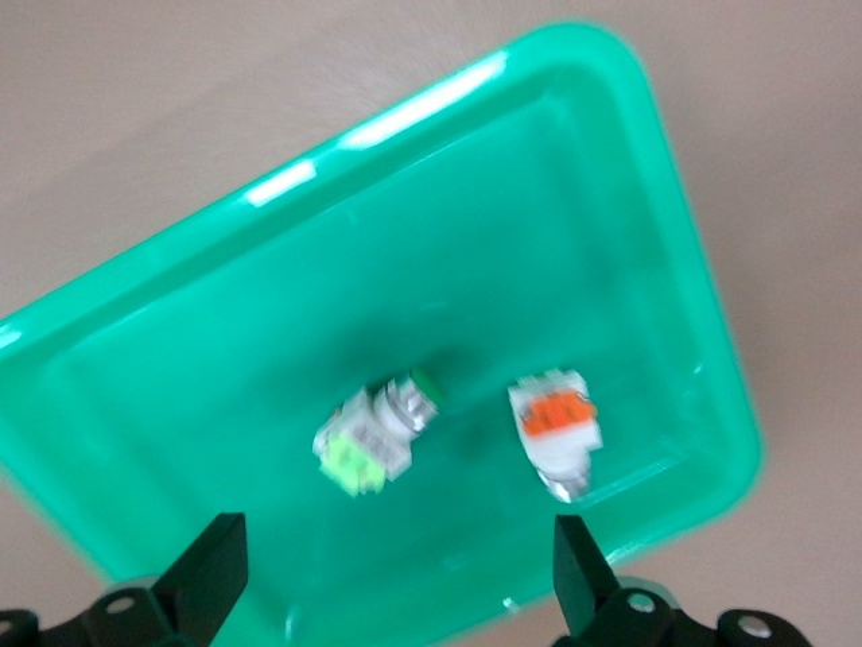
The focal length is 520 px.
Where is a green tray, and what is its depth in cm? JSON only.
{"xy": [492, 235], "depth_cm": 25.5}
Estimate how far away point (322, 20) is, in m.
0.22
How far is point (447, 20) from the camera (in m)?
0.22
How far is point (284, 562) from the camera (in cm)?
30.6
